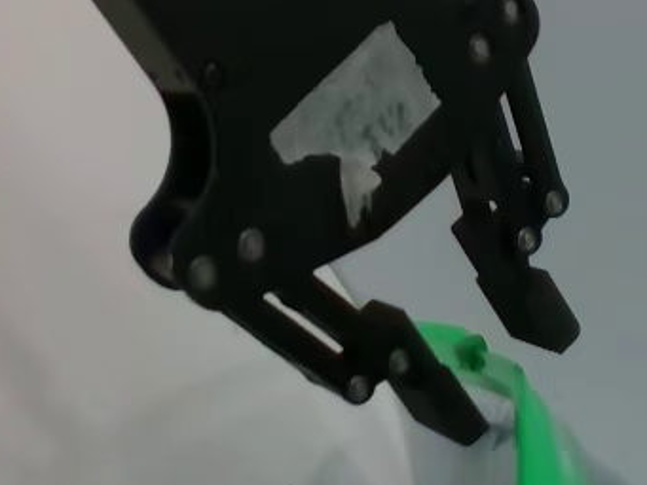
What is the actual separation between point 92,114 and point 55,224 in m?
0.10

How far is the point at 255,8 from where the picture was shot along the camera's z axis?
16.9cm

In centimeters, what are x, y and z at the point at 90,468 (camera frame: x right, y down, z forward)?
(-7.5, 7.3, 37.5)

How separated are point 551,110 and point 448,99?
0.32 metres

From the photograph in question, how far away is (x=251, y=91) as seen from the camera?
0.17 m

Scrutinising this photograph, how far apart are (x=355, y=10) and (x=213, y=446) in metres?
0.27

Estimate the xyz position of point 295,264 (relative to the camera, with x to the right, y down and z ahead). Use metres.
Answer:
(-0.005, 0.003, 0.183)

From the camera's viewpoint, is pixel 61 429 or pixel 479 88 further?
pixel 61 429

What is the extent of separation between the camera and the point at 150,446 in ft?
1.31

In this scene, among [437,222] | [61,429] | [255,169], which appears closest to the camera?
[255,169]

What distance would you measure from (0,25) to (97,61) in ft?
0.17

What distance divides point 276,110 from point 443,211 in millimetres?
375

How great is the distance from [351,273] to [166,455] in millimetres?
207

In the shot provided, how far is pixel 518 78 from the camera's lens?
0.669 ft

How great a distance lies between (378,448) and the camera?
0.48 metres

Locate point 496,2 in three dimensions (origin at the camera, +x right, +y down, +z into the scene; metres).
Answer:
(0.029, -0.041, 0.193)

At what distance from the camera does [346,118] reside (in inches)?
7.12

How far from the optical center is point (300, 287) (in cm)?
19.2

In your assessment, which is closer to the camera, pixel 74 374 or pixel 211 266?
pixel 211 266

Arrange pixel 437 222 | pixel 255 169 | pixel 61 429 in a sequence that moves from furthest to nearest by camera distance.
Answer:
pixel 437 222, pixel 61 429, pixel 255 169

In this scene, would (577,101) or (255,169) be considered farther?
(577,101)

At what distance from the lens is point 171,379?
1.414ft

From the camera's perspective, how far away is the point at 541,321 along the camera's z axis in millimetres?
241
